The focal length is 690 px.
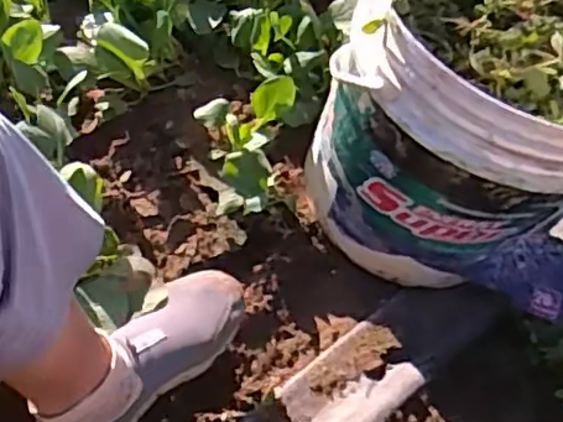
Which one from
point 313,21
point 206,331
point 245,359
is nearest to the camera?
point 206,331

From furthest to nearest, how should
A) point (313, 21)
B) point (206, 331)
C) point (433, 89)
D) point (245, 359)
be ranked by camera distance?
1. point (313, 21)
2. point (245, 359)
3. point (206, 331)
4. point (433, 89)

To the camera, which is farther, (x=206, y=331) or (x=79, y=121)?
(x=79, y=121)

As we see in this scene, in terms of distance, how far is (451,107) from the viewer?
0.616 metres

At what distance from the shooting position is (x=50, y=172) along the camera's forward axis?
1.512 feet

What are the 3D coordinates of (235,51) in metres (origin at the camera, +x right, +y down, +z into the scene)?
(-0.066, -0.234, 1.004)

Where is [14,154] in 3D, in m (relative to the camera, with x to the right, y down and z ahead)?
(-0.161, -0.033, 0.399)

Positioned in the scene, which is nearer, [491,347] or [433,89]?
[433,89]

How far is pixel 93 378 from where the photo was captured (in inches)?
24.39

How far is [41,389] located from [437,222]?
42.2cm

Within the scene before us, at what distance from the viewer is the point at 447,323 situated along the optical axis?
899mm

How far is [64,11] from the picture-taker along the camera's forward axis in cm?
101.6

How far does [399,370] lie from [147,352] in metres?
0.303

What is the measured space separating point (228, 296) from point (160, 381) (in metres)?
0.113

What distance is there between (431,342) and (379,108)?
1.093 feet

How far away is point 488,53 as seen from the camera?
2.236 feet

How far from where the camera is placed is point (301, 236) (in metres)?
0.901

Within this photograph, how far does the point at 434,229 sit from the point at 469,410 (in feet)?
0.775

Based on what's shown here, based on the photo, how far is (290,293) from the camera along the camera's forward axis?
871 mm

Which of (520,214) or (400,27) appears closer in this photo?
(400,27)

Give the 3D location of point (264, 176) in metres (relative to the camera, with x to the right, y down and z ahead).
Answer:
(-0.023, -0.044, 0.873)

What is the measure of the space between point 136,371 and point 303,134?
414 millimetres

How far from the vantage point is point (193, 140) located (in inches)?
36.26
